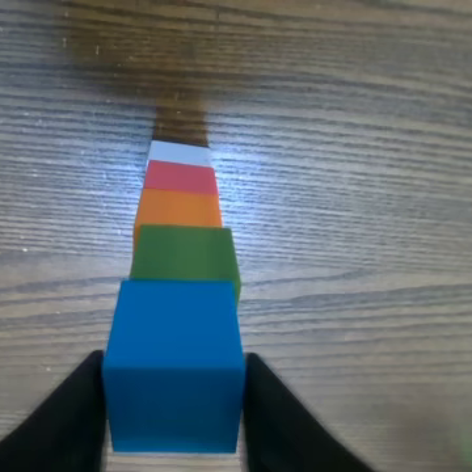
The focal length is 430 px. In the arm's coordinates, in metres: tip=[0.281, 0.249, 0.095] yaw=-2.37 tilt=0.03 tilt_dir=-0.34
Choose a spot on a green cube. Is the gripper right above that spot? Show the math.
Green cube: at (184, 253)
Spot straight below the gripper: (176, 372)
Gap right in the picture ~ 0.000 m
Gap up in the picture ~ 0.022 m
Picture right, in the arm's axes = (cos(yaw), sin(yaw)) = (cos(-2.37), sin(-2.37)) = (-0.717, -0.697)
Picture up, in the arm's axes = (-sin(yaw), cos(yaw)) = (0.697, -0.717)
Move = gap right * picture right + gap up * picture up = 0.000 * (-0.717, -0.697) + 0.022 * (0.697, -0.717) = (0.015, -0.016) m
Target = tip + move = (0.281, 0.249) + (0.015, -0.016) = (0.296, 0.233) m
Length of the move = sqrt(0.015**2 + (-0.016)**2) = 0.022 m
Lined up (within 0.02 m)? 0.022 >= 0.02, so no
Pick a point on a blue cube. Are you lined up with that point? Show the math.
Blue cube: at (172, 369)
Spot straight below the gripper: (176, 372)
Gap right in the picture ~ -0.001 m
Gap up in the picture ~ 0.016 m
Picture right, in the arm's axes = (cos(yaw), sin(yaw)) = (cos(-2.37), sin(-2.37)) = (-0.717, -0.697)
Picture up, in the arm's axes = (-sin(yaw), cos(yaw)) = (0.697, -0.717)
Move = gap right * picture right + gap up * picture up = -0.001 * (-0.717, -0.697) + 0.016 * (0.697, -0.717) = (0.012, -0.011) m
Target = tip + move = (0.281, 0.249) + (0.012, -0.011) = (0.293, 0.238) m
Length of the move = sqrt(0.012**2 + (-0.011)**2) = 0.016 m
Lined up (within 0.02 m)? 0.016 < 0.02, so yes
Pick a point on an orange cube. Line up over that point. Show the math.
Orange cube: at (169, 207)
Spot straight below the gripper: (176, 372)
Gap right in the picture ~ -0.004 m
Gap up in the picture ~ 0.022 m
Picture right, in the arm's axes = (cos(yaw), sin(yaw)) = (cos(-2.37), sin(-2.37)) = (-0.717, -0.697)
Picture up, in the arm's axes = (-sin(yaw), cos(yaw)) = (0.697, -0.717)
Move = gap right * picture right + gap up * picture up = -0.004 * (-0.717, -0.697) + 0.022 * (0.697, -0.717) = (0.018, -0.013) m
Target = tip + move = (0.281, 0.249) + (0.018, -0.013) = (0.299, 0.236) m
Length of the move = sqrt(0.018**2 + (-0.013)**2) = 0.022 m
Lined up to begin with (within 0.02 m)? 0.022 >= 0.02, so no
